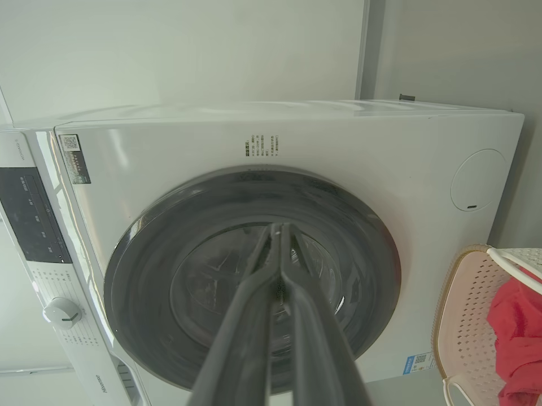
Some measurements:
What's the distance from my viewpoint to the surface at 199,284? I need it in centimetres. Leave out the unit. 50.4
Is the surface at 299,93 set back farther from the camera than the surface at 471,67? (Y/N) Y
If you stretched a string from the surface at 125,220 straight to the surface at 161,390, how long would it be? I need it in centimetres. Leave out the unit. 40.9
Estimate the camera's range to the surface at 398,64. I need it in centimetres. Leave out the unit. 86.4
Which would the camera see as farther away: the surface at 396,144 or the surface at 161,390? surface at 161,390
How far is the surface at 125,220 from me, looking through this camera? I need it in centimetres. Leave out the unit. 44.2
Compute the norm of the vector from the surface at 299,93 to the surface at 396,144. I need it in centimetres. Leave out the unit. 65.4
